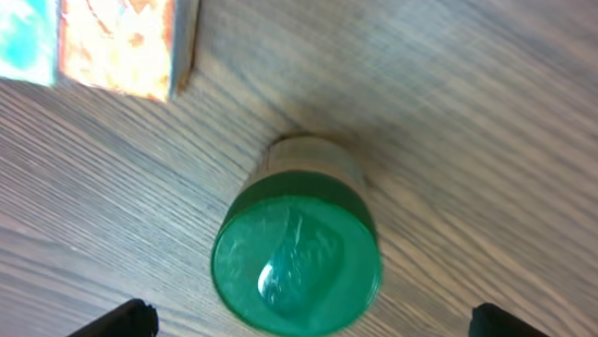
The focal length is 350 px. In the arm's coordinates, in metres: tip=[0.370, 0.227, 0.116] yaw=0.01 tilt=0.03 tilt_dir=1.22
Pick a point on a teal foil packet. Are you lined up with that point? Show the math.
Teal foil packet: at (14, 17)
Spot straight below the gripper: (319, 245)
Gap right in the picture ≈ -0.131 m
Gap up in the picture ≈ 0.077 m
Picture right, in the arm's axes = (cos(yaw), sin(yaw)) = (cos(0.01), sin(0.01)) = (1.000, 0.010)
Picture up, in the arm's axes = (-sin(yaw), cos(yaw)) = (-0.010, 1.000)
Move = gap right × picture right + gap up × picture up = -0.131 × (1.000, 0.010) + 0.077 × (-0.010, 1.000) = (-0.132, 0.076) m
Goal = tip + move = (0.370, 0.227) + (-0.132, 0.076) = (0.238, 0.303) m
Distance to move = √((-0.132)² + 0.076²) = 0.152 m
Lined up (within 0.02 m)? 0.152 ≥ 0.02, so no
